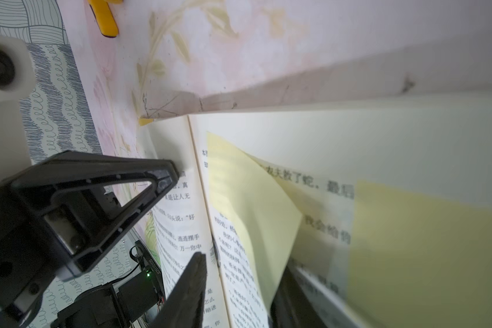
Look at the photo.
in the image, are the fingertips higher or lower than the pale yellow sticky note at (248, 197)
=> lower
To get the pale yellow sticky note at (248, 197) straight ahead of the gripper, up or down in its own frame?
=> up
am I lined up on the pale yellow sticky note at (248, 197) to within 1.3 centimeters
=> no
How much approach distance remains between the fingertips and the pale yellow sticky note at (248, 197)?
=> 1.6 centimeters
